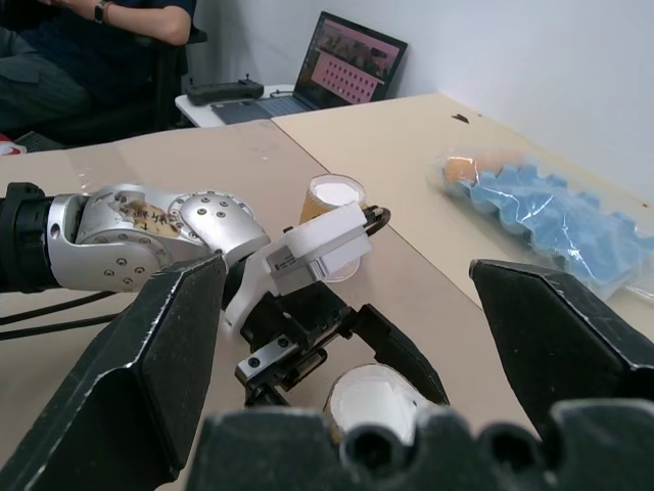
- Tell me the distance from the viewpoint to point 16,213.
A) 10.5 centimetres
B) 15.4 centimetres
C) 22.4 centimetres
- C)
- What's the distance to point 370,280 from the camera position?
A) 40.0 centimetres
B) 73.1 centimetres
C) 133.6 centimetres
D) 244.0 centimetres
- A)
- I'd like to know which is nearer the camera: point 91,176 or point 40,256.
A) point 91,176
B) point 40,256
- B)
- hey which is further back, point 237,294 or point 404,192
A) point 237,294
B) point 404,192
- B)
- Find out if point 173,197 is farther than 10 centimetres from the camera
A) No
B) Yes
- B)
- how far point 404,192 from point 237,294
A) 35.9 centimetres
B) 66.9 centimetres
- A)
